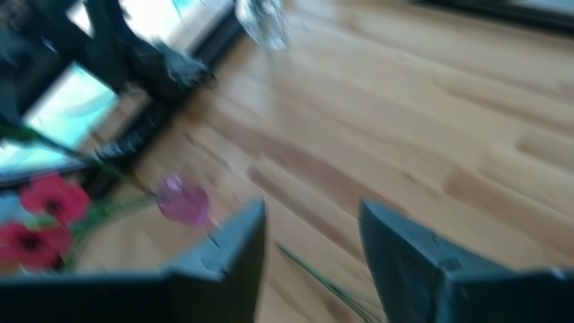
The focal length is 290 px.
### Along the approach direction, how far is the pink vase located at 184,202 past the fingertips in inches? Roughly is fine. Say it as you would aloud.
eleven inches

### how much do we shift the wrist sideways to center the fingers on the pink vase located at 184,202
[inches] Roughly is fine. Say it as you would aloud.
left seven inches

